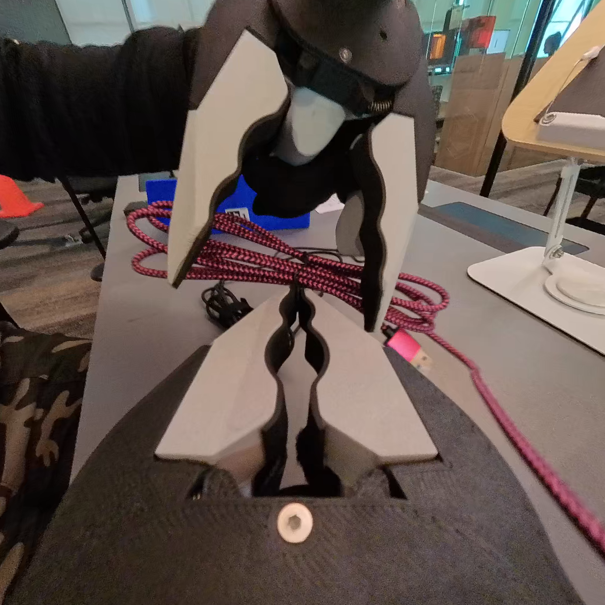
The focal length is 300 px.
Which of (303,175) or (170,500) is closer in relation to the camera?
(170,500)

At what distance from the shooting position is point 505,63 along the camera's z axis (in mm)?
2614

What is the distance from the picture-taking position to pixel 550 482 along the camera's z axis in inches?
7.74

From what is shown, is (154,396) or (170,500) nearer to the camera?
(170,500)

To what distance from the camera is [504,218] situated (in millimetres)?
569

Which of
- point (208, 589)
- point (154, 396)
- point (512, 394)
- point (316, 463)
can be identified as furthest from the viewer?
point (512, 394)

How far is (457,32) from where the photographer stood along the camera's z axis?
466.9 centimetres

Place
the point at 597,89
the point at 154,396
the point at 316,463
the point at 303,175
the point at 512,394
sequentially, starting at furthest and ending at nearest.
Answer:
the point at 597,89
the point at 512,394
the point at 316,463
the point at 303,175
the point at 154,396

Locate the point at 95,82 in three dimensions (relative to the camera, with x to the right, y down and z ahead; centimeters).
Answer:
(-15.8, -16.5, 23.2)

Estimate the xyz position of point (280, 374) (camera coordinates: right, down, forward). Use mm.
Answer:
(-23, 72, 286)

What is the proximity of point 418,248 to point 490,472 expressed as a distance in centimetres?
46.7

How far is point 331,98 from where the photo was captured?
150 mm

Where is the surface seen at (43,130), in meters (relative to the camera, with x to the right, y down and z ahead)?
(-0.215, -0.140, 0.250)

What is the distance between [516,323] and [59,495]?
1.694 ft

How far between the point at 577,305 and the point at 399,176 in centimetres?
33.6

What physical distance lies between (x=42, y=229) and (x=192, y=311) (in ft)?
10.108

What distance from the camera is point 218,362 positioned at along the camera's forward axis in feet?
0.286

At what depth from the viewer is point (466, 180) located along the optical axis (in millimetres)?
3090

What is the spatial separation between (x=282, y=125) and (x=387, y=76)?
5.4 cm

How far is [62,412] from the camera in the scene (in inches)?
12.15

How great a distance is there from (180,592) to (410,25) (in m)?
0.211

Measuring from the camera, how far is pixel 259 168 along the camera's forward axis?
18.2 centimetres
